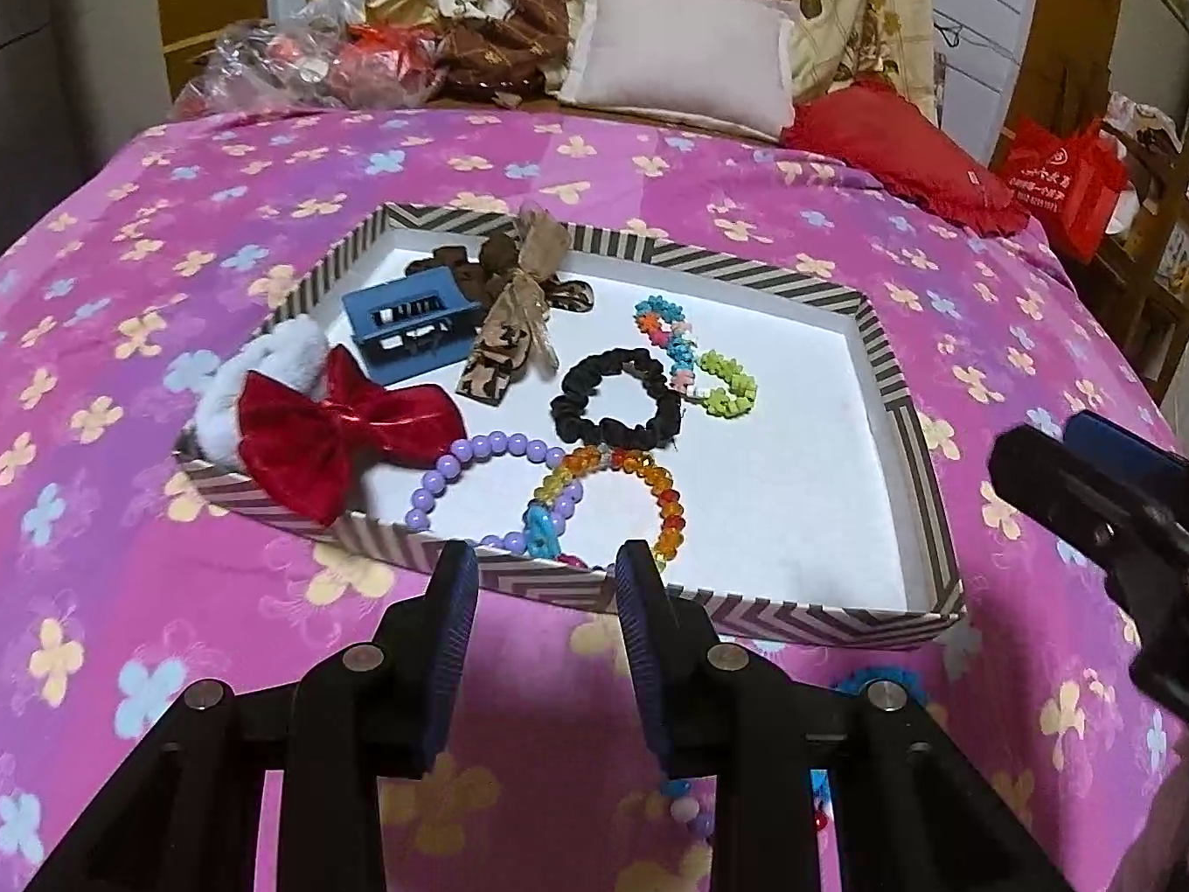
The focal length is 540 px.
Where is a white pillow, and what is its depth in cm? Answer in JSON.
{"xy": [667, 45], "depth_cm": 73.3}
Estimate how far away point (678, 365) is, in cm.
28.3
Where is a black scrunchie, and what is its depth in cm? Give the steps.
Pixel: (580, 380)
Edge pixels: (553, 399), (681, 399)
Apparent size = 681 - 553 = 128 px
Actual size ≈ 6.4 cm
Depth = focal length · actual size / apparent size = 540 · 6.4 / 128 = 27.0 cm
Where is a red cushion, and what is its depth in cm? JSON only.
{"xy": [865, 124], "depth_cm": 63.4}
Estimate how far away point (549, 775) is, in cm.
15.1
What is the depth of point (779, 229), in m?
0.435
